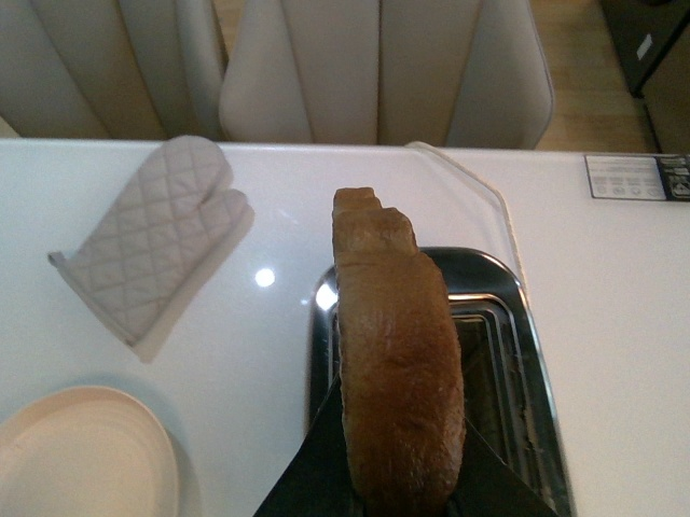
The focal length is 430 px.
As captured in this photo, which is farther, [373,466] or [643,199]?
[643,199]

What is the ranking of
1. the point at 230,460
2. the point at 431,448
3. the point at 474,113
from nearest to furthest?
the point at 431,448 < the point at 230,460 < the point at 474,113

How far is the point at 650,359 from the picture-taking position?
0.455 meters

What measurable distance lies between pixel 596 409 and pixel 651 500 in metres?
0.086

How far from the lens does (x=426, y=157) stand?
58.9cm

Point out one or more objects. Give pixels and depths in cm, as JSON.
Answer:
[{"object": "bread", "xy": [394, 355], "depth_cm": 6.2}]

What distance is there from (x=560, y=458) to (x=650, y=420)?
0.264m

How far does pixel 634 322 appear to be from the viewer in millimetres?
473

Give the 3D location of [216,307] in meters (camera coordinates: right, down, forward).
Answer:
(-0.152, 0.052, 0.507)

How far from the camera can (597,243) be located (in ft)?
1.692

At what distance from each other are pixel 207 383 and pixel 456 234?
34.0 centimetres

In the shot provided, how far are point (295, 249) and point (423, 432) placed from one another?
0.484 metres

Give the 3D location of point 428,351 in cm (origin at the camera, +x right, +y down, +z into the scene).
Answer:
(1.2, 1.3, 6.3)

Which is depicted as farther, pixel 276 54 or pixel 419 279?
pixel 276 54

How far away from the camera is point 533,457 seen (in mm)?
249

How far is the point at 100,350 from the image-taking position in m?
0.490

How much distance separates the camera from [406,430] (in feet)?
0.197

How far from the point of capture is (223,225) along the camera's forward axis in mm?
527
